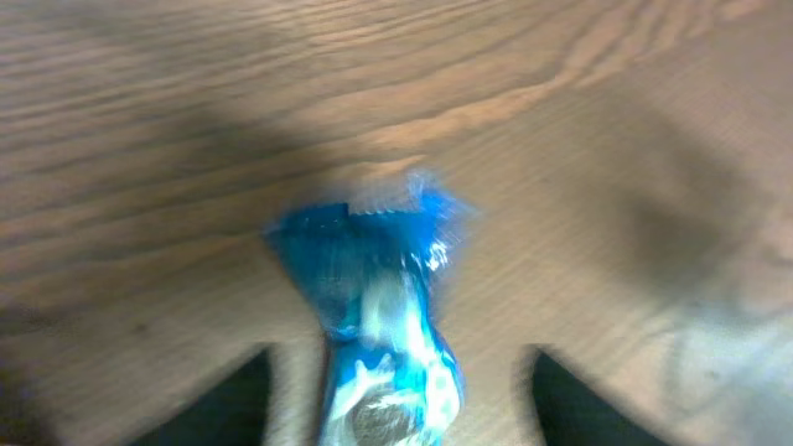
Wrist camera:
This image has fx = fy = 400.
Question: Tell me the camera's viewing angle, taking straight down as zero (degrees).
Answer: Around 23 degrees

